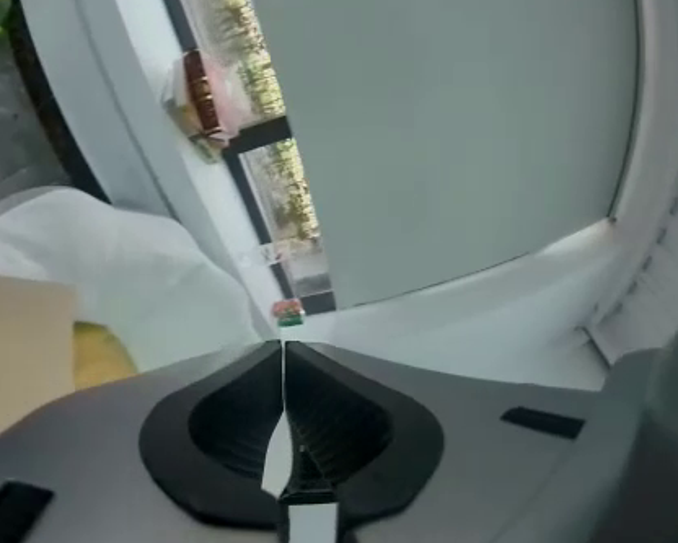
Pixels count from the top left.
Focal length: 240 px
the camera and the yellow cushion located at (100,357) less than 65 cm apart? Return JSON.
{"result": true}
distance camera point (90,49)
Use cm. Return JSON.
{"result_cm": 21.8}
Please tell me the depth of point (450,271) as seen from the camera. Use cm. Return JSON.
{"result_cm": 121.7}
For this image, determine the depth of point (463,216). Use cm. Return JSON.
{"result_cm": 99.4}
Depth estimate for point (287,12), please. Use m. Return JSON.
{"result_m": 0.403}
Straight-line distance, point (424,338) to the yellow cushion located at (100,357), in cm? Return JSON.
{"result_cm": 116.8}
